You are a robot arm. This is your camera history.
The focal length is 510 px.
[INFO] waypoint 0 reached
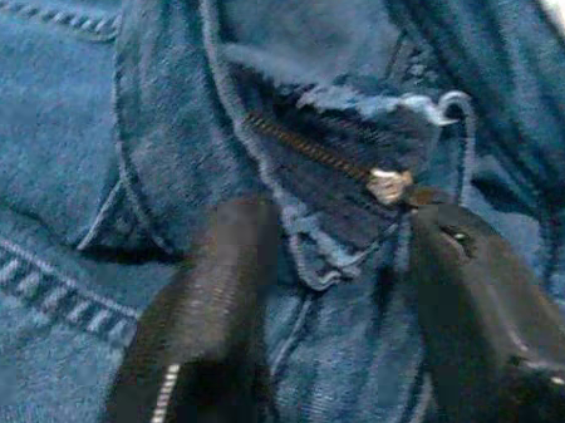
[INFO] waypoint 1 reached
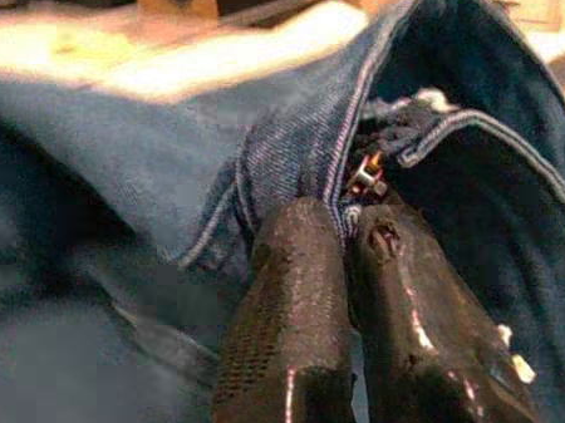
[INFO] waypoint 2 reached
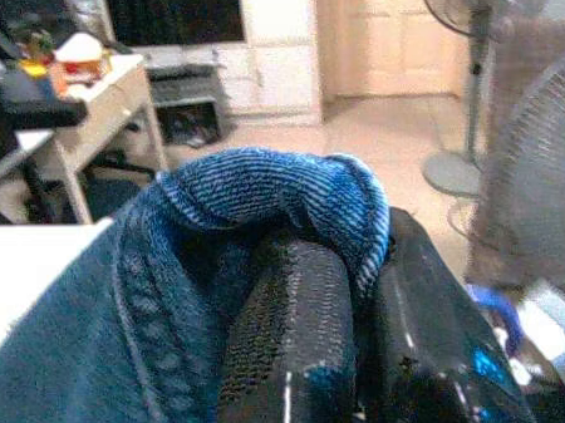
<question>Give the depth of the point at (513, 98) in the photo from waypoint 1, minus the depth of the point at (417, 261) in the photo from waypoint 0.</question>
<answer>5.6 cm.</answer>
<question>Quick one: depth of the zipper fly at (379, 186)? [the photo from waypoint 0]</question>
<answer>11.0 cm.</answer>
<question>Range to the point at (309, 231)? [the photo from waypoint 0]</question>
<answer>11.3 cm.</answer>
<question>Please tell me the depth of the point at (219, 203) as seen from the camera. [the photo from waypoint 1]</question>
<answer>11.4 cm.</answer>
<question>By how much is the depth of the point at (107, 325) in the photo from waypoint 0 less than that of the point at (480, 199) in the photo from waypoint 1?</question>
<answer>2.5 cm.</answer>
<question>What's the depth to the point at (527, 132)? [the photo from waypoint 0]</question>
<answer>12.4 cm.</answer>
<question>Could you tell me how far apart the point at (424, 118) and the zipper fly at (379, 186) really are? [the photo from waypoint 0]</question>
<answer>1.7 cm.</answer>
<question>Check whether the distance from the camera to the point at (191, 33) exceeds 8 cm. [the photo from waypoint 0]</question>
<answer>Yes.</answer>
